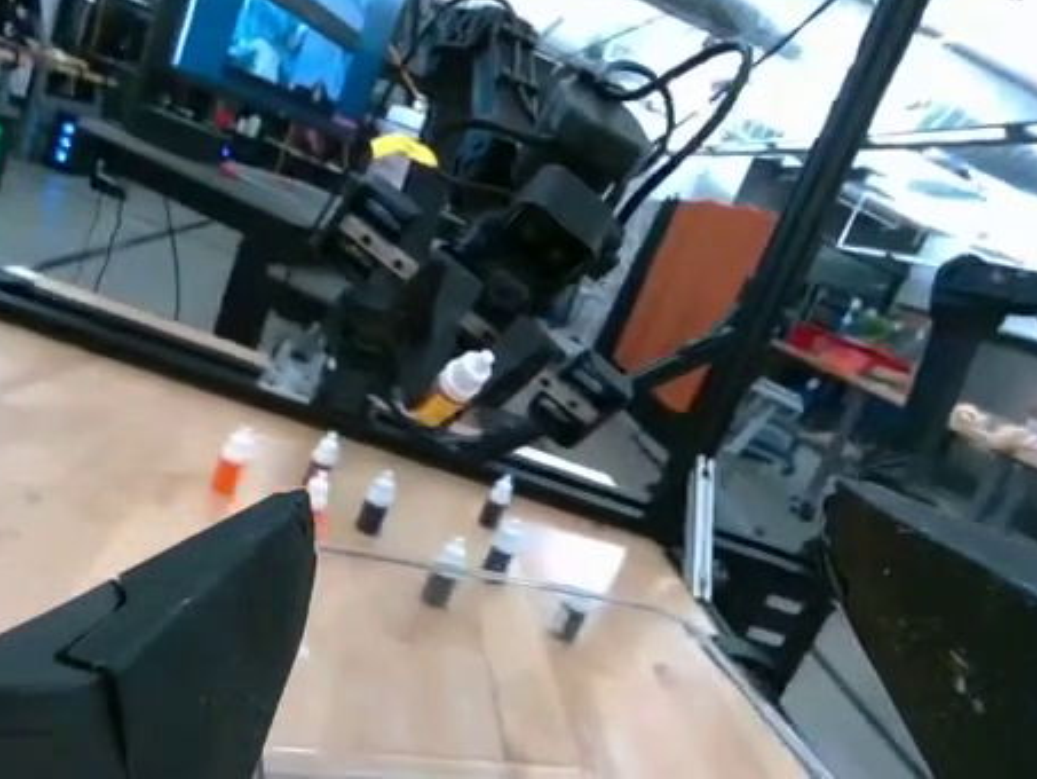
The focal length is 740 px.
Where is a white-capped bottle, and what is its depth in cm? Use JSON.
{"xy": [463, 376], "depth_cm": 33.8}
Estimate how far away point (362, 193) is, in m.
0.368
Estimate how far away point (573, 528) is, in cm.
74.2
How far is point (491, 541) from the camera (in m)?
0.628
